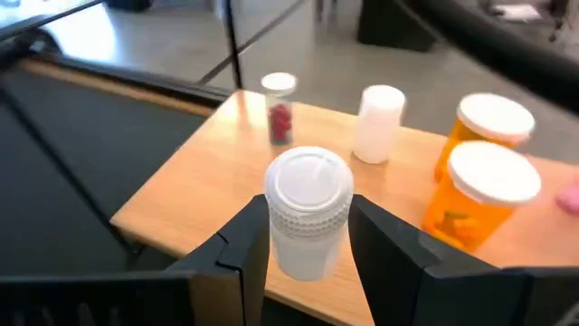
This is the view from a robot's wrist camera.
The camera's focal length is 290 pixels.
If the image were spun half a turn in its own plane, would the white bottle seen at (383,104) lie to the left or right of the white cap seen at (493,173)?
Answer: Right
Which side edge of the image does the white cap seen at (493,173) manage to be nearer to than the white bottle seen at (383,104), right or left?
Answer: Right
